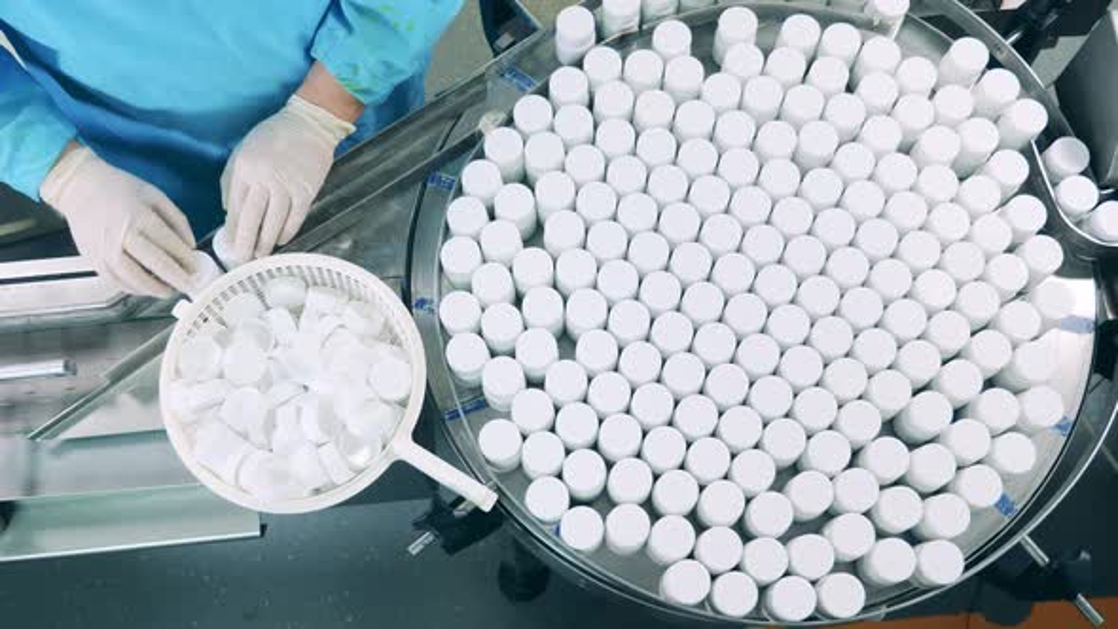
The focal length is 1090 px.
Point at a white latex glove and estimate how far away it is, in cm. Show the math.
Position in the image: (279, 175)
Edge pixels: (235, 254), (317, 107)
Span in the image = sqrt((317 - 235)^2 + (254 - 107)^2) = 168 px
Physical span: about 18.3 cm
Depth = focal length * physical span / span in the image = 1090 * 18.3 / 168 = 118.7 cm
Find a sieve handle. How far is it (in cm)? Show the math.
Position in the image: (446, 474)
Edge pixels: (395, 442), (495, 503)
Span in the image = sqrt((495 - 395)^2 + (503 - 442)^2) = 117 px
Physical span: about 11.0 cm
Depth = focal length * physical span / span in the image = 1090 * 11.0 / 117 = 102.5 cm
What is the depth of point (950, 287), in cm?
120.1
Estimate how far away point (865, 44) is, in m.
1.272
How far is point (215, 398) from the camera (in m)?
1.072
